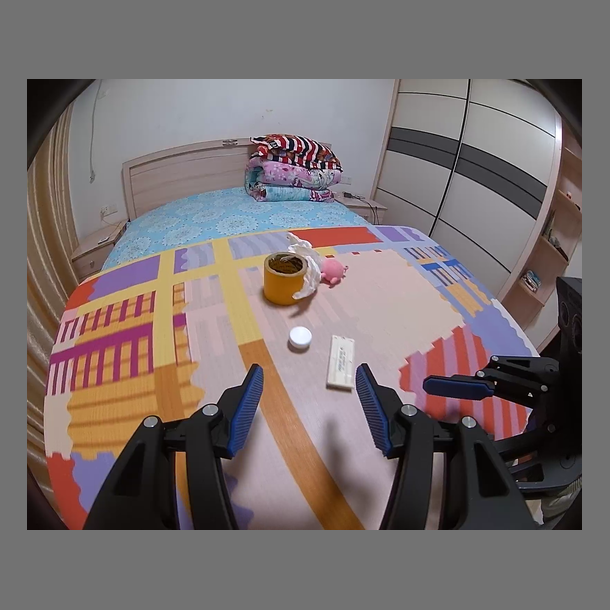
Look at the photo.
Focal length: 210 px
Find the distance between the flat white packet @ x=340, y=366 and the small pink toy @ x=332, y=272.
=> 12.3 centimeters
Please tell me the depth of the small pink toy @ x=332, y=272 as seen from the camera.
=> 26.0 centimeters
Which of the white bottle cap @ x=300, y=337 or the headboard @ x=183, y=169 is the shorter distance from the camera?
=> the white bottle cap
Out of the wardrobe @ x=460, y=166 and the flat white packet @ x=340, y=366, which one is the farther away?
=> the wardrobe
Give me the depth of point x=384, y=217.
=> 202.4 centimeters
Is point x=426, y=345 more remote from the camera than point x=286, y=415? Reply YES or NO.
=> YES
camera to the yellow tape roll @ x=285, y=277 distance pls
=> 20.5 centimeters
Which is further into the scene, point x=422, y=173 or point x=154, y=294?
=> point x=422, y=173
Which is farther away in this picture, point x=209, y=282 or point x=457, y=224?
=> point x=457, y=224
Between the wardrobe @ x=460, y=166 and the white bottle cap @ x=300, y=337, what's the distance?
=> 196.5 centimeters
